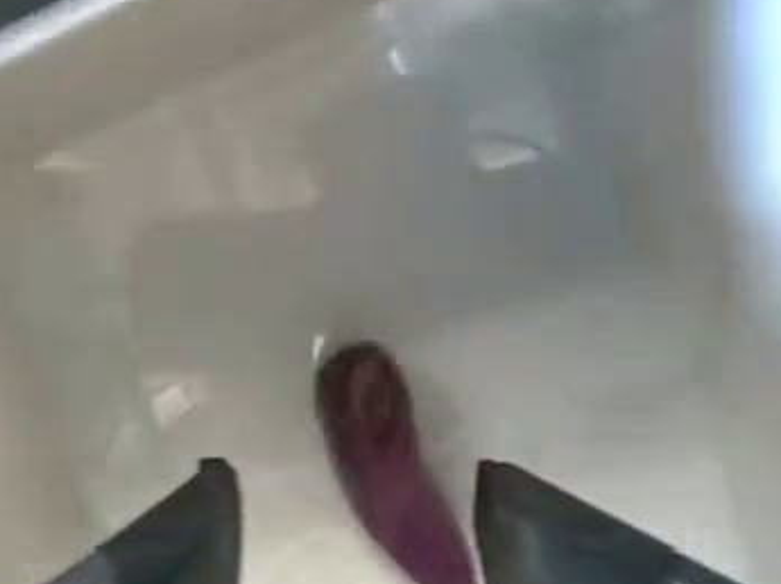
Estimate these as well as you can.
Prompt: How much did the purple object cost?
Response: Can't tell from the photo.

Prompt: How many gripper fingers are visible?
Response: Two.

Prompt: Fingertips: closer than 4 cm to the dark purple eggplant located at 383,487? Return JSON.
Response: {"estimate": false}

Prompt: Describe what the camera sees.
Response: A long, dark purple object that looks like an eggplant lies in a shiny, pale basin or container. Two dark gripper fingers reach in from the bottom edge, one on either side of it. The picture is blurry, with some bright reflections on the pale surface.

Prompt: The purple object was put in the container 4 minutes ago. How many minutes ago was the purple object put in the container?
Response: 4 minutes.

